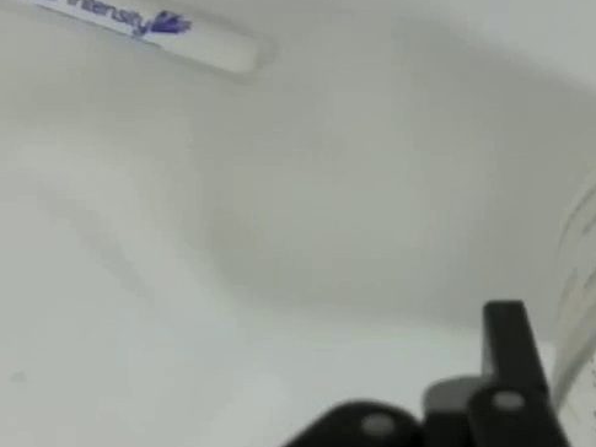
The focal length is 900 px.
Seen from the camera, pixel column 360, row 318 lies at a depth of 0.268 m.
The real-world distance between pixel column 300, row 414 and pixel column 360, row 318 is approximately 0.039 m.
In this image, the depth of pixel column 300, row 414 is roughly 0.282 m.
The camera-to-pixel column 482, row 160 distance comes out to 0.246 m.
